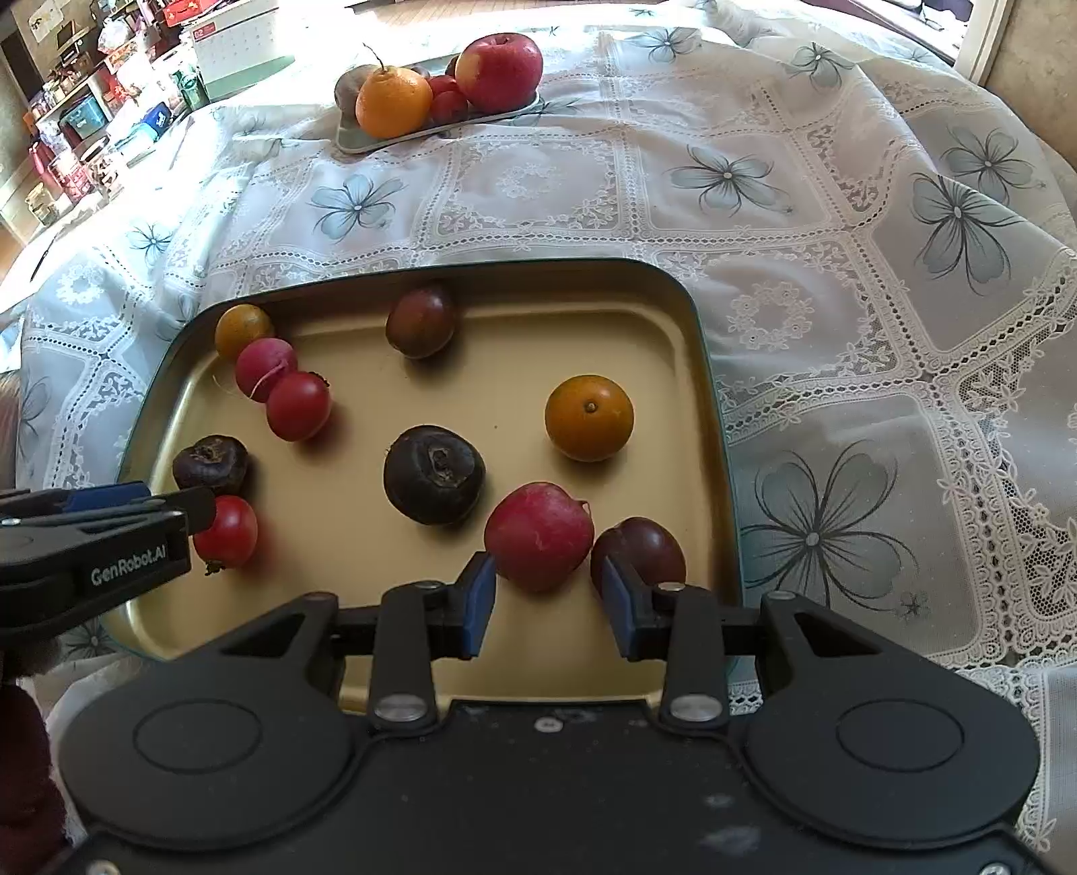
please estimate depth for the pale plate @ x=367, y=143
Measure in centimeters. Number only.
37.2

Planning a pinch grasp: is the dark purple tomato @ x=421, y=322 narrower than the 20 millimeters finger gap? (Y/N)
N

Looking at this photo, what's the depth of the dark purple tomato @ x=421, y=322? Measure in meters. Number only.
0.242

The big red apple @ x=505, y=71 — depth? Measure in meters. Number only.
0.331

